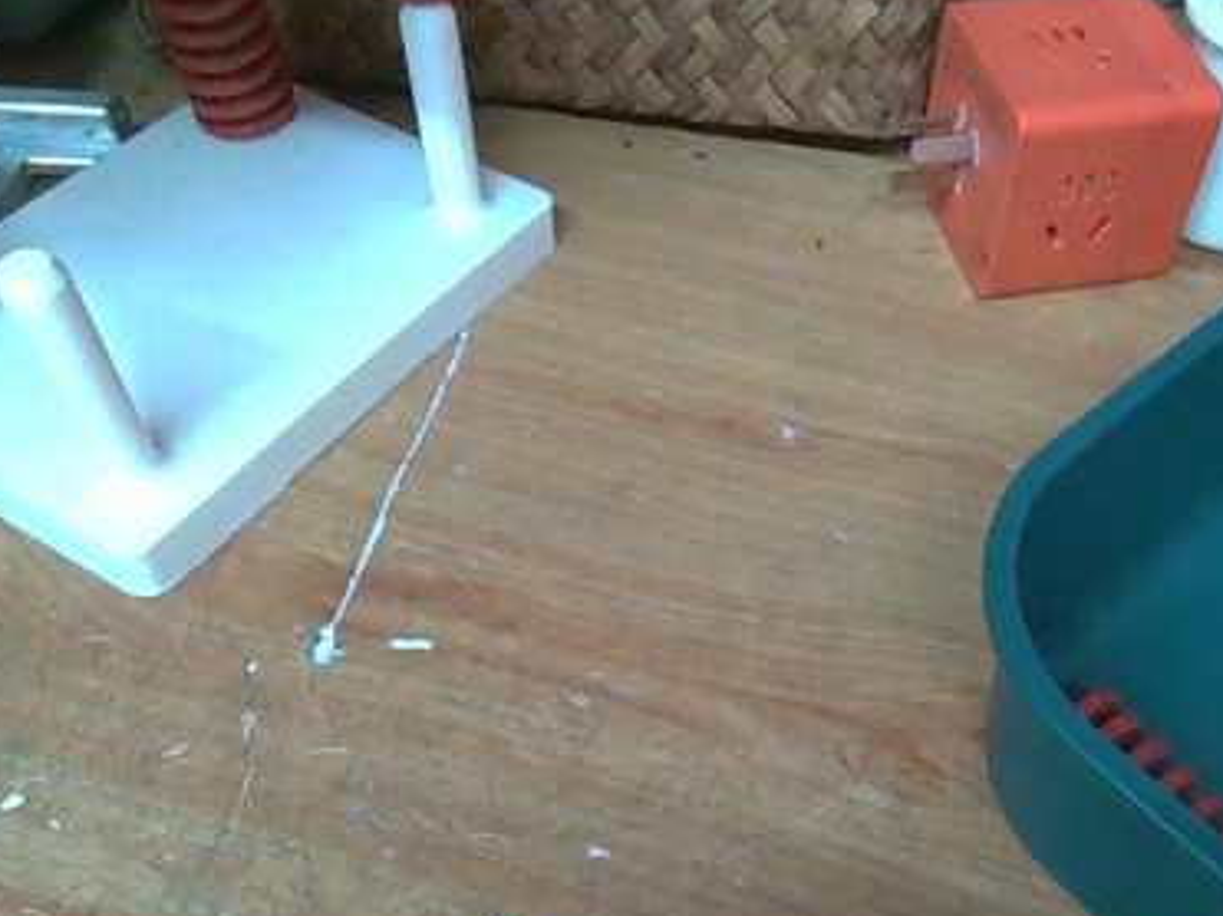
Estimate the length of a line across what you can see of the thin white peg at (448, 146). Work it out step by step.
Physical size ~ 5.9 cm
Endpoints: (425, 4), (462, 228)
Size in pixels = sqrt((462 - 425)**2 + (228 - 4)**2) = 227 px
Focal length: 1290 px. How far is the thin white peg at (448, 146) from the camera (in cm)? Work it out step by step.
Distance = focal length * physical size / size in pixels = 1290 * 5.9 / 227 = 33.5 cm
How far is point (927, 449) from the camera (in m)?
0.33
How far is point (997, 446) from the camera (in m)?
0.33
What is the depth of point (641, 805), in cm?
26.9
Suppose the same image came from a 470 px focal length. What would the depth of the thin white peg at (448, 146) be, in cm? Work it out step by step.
Distance = focal length * physical size / size in pixels = 470 * 5.9 / 227 = 12.2 cm
